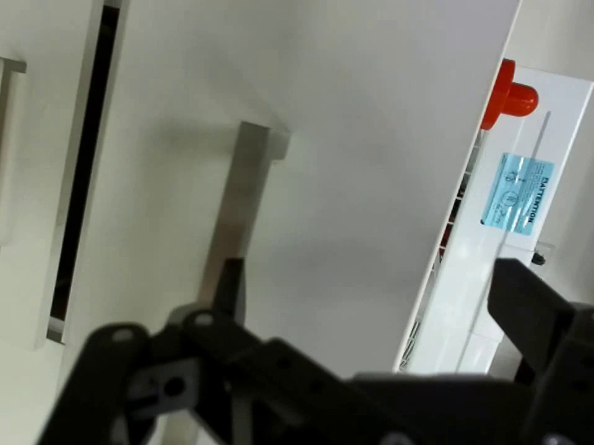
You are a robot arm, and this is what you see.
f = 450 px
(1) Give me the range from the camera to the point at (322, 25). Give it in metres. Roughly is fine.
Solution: around 0.18 metres
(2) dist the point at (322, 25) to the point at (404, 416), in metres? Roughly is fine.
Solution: around 0.15 metres
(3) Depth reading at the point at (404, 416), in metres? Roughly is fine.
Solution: around 0.09 metres
